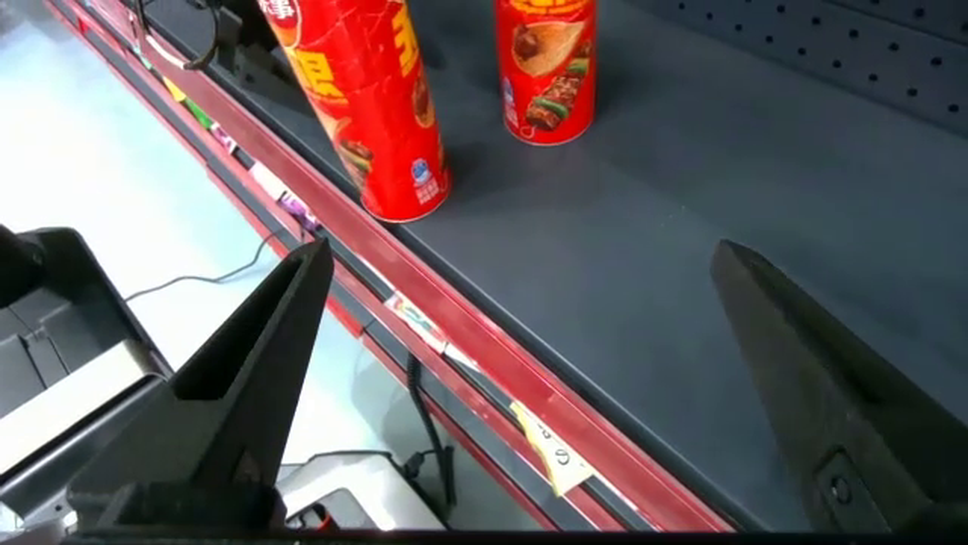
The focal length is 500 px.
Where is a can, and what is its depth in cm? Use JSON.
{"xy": [348, 38], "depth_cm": 21.4}
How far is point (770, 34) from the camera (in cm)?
35.9
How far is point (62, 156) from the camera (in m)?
1.825
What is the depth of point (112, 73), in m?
1.916
